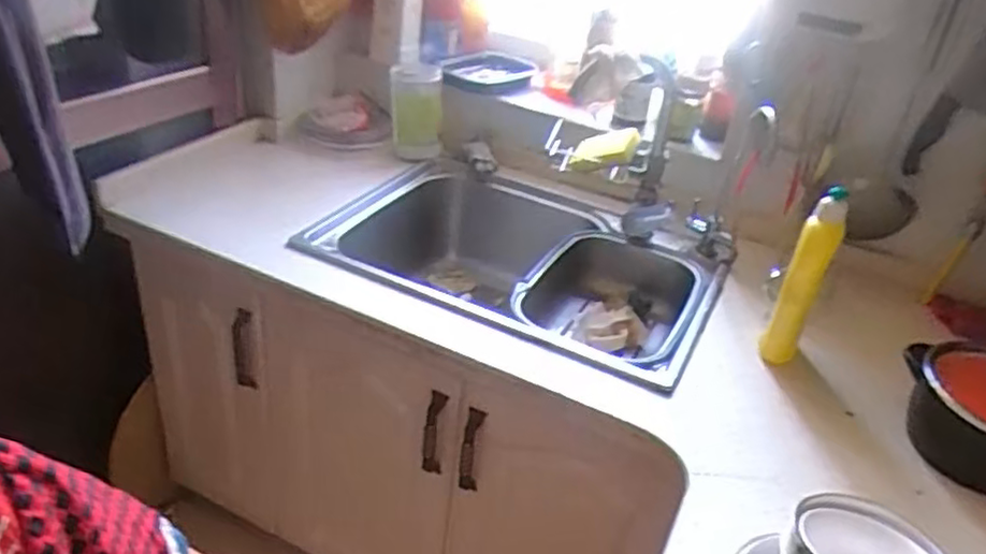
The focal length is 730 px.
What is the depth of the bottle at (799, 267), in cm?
96.9
